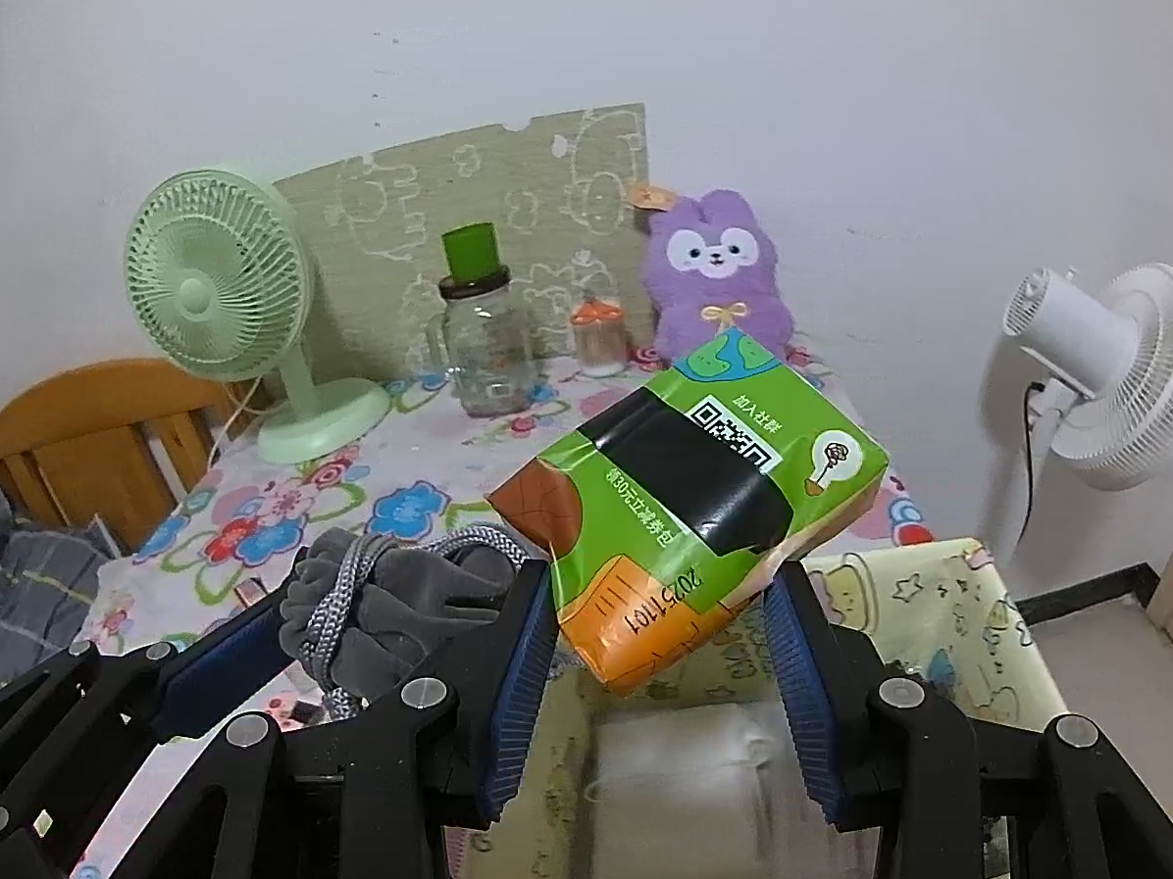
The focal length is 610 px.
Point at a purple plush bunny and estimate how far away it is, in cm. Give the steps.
Location: (712, 256)
Edges: (649, 293), (775, 269)
Apparent size = sqrt((775 - 649)^2 + (293 - 269)^2) = 128 px
Physical size ≈ 12.8 cm
Distance from the camera = focal length * physical size / apparent size = 610 * 12.8 / 128 = 61.0 cm
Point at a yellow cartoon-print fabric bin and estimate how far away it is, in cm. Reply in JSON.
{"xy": [936, 610], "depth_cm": 24.0}
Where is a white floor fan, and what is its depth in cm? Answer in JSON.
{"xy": [1132, 358], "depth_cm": 52.4}
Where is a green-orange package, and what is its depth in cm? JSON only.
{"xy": [674, 504], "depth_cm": 11.2}
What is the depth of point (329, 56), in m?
0.516
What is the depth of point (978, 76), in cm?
56.3
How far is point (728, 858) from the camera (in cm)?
18.6
